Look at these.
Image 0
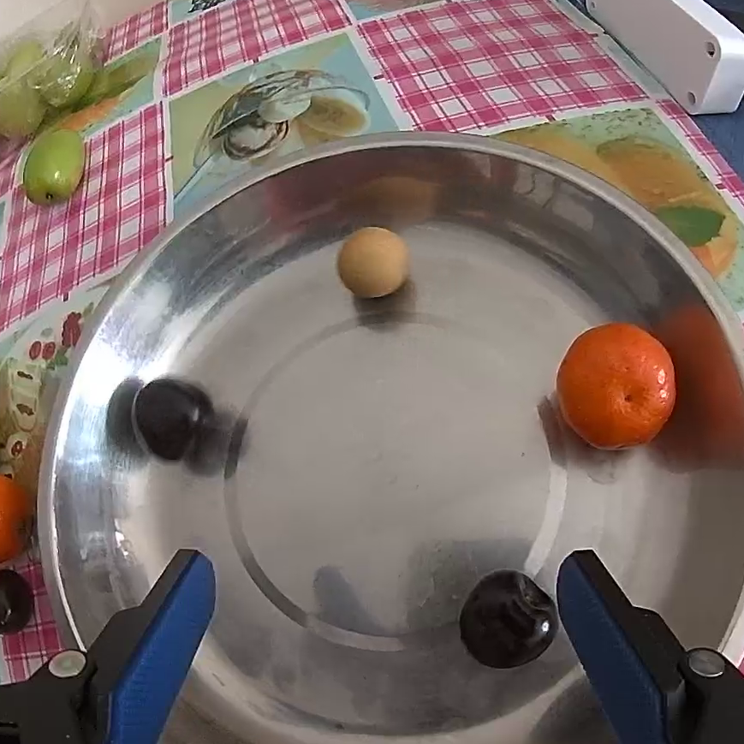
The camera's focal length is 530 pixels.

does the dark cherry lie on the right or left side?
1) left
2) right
2

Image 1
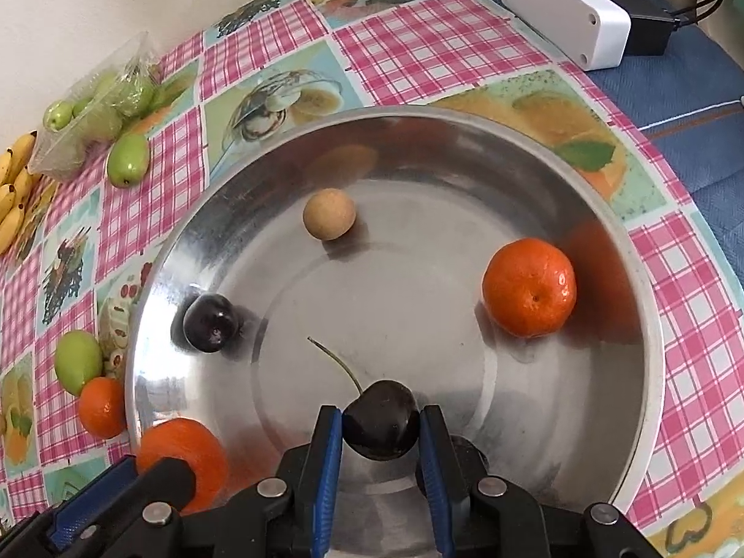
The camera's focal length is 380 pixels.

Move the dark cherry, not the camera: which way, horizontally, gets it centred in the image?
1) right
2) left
1

